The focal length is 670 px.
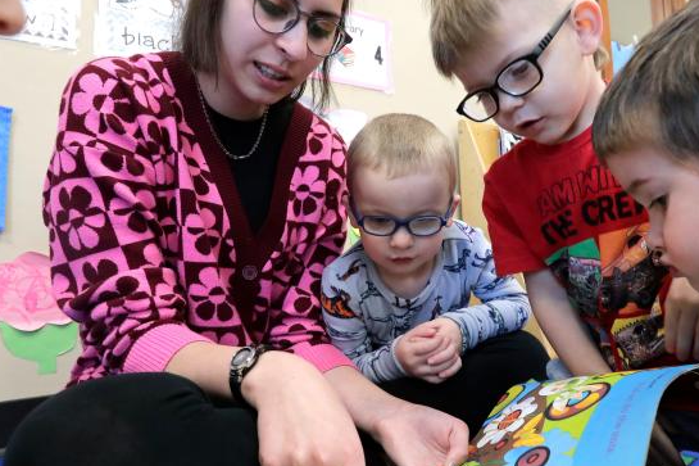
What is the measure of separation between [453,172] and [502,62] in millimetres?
216

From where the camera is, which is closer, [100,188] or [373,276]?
[100,188]

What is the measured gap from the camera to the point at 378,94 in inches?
66.7

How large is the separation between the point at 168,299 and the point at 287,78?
0.97 ft

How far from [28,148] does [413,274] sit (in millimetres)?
752

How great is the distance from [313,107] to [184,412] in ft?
2.55

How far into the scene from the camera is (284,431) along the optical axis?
51 cm

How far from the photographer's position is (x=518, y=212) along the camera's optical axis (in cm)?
89

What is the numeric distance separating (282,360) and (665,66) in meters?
0.39

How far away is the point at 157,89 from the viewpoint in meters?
0.79

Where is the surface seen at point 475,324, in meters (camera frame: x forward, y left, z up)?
(0.87, -0.17, -0.12)

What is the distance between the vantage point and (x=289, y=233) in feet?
2.83

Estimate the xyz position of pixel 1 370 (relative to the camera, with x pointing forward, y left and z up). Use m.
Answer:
(1.21, 0.60, -0.24)

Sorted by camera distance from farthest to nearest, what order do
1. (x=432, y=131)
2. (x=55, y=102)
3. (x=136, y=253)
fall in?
(x=55, y=102)
(x=432, y=131)
(x=136, y=253)

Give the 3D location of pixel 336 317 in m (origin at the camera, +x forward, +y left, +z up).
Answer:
(0.95, 0.02, -0.12)

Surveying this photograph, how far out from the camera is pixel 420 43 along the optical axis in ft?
5.87

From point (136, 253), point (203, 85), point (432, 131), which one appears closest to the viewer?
point (136, 253)

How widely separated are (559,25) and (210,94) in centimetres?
43

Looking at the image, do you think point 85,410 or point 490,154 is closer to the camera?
point 85,410

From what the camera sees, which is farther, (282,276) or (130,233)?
(282,276)

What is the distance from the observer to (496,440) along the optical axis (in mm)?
643

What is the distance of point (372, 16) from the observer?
1.70 m

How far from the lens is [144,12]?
1.37 metres
